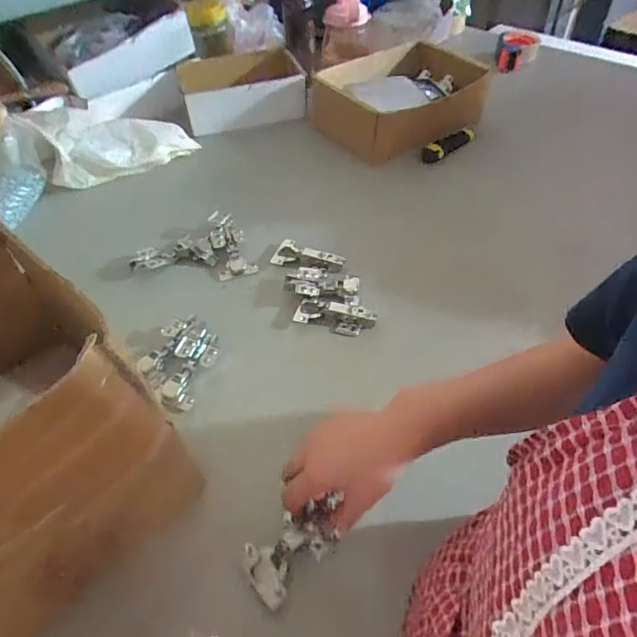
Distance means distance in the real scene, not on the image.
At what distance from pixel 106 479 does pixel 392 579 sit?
279 mm

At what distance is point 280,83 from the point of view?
3.279ft

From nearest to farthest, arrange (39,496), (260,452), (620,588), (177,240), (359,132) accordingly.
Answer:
(620,588) < (39,496) < (260,452) < (177,240) < (359,132)

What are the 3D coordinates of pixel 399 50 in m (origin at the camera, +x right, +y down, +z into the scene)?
(0.174, -0.574, 1.064)

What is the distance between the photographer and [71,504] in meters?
0.365

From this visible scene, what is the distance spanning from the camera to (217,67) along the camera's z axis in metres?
1.083

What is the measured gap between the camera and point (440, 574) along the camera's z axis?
0.381m

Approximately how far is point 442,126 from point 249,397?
792 millimetres

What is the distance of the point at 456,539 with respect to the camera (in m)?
0.408

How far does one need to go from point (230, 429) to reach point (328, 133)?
2.852 feet

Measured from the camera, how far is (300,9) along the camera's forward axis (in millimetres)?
1234

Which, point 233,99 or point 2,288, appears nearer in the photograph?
point 2,288

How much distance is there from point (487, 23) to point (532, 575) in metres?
1.842

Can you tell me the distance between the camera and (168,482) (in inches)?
18.94

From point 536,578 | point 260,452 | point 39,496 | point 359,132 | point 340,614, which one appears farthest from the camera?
point 359,132

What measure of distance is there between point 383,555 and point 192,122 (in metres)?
0.950

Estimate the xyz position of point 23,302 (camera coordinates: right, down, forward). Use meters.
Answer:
(-0.350, -0.019, 0.590)

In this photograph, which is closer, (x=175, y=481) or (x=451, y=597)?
(x=451, y=597)

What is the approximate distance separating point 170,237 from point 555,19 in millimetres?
2288

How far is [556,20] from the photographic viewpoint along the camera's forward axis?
2229mm

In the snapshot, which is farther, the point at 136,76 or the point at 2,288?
the point at 136,76

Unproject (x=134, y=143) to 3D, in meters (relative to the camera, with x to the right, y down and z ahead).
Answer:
(-0.359, -0.343, 0.972)

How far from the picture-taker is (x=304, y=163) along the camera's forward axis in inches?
39.89
